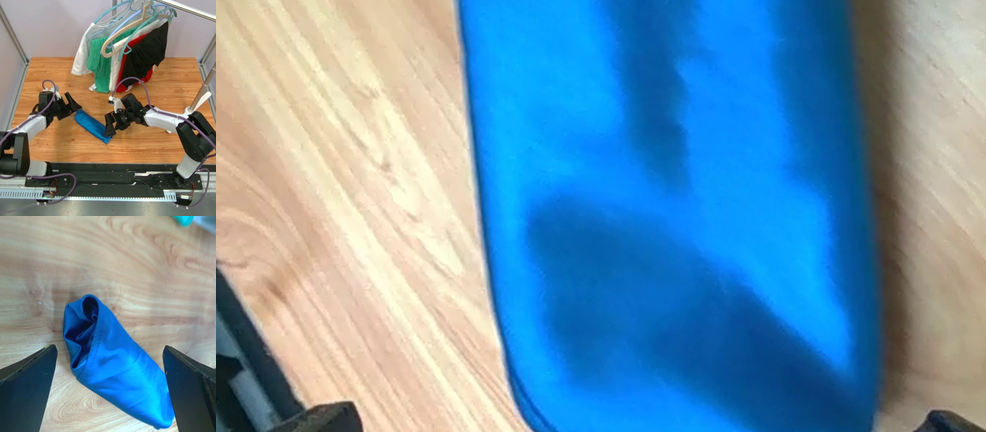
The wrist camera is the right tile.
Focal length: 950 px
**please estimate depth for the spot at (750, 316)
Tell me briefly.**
0.164 m, roughly.

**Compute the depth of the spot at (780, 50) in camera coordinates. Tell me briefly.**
Estimated at 0.155 m.

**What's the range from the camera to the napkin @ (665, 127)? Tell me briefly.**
Approximately 0.163 m.

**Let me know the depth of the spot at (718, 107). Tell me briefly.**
Roughly 0.160 m.

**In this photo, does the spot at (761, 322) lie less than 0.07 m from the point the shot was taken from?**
No.

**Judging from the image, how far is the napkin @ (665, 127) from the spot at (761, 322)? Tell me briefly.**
Best guess: 0.038 m.

